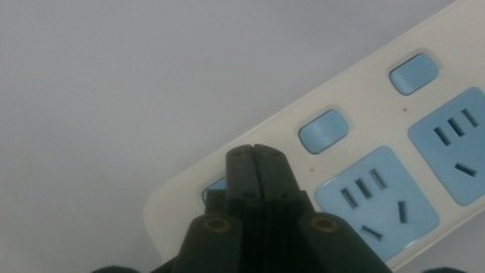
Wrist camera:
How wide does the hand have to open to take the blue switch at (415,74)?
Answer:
approximately 1.2 cm
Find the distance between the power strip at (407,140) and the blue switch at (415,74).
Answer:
approximately 2.6 cm
